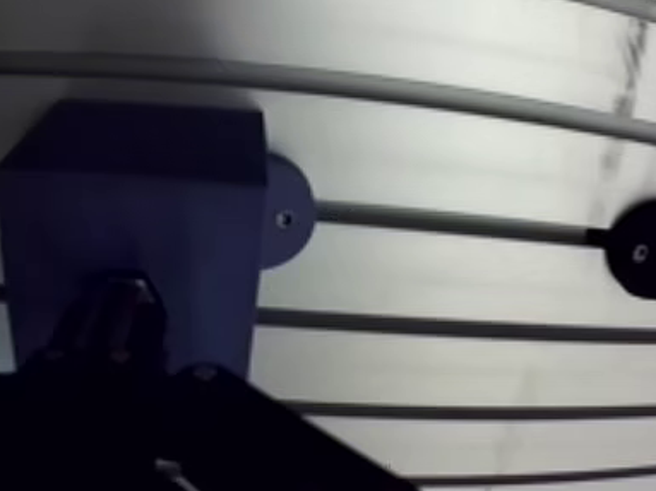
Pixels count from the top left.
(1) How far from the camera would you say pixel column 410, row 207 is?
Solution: 25.4 cm
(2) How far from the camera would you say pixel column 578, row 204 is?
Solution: 26.1 cm
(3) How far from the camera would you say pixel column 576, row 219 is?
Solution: 26.5 cm
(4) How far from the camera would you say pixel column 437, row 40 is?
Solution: 22.4 cm
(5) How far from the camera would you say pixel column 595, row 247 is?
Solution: 27.3 cm
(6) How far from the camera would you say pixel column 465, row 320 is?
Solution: 28.8 cm
